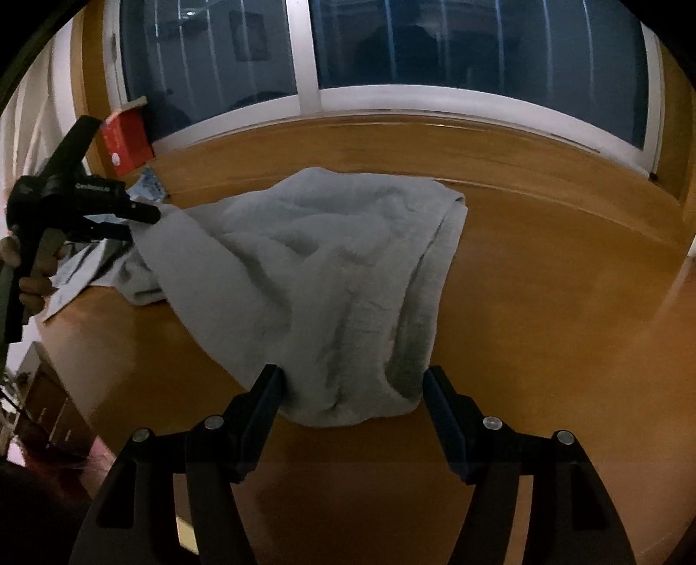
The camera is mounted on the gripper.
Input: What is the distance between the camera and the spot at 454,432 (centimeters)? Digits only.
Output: 7.4
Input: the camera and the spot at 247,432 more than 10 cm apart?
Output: no
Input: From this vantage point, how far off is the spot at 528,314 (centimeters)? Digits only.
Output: 15.3
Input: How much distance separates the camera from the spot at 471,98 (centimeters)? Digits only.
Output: 29.2
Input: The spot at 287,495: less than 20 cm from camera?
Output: yes
